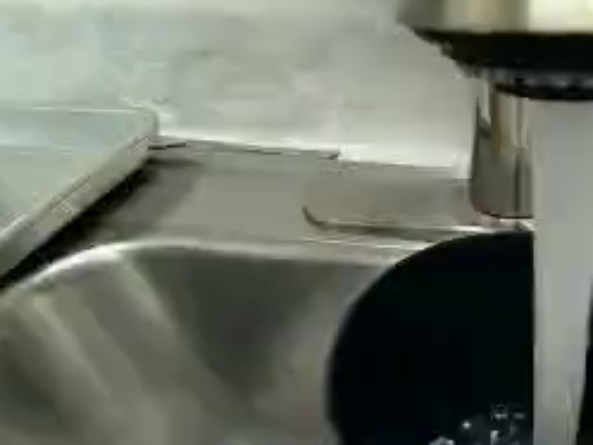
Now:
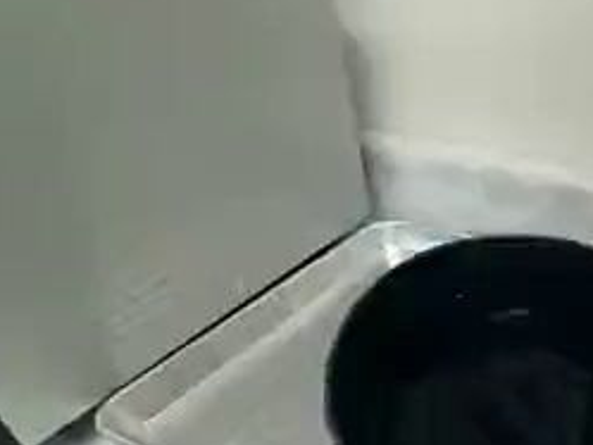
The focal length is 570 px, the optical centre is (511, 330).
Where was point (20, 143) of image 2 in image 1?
out of view
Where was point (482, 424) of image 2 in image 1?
moved
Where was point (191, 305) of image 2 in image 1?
out of view
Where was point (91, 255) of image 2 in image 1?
out of view
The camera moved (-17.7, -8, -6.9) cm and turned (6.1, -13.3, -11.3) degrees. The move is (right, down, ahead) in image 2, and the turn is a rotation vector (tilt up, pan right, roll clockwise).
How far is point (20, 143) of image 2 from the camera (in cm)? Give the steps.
Same point in image 1: out of view, so can't triangulate
Estimated depth ~ 30.0 cm
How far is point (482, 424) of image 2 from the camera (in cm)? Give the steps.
Same point in image 1: it moved, so can't triangulate
Estimated depth ~ 17.1 cm
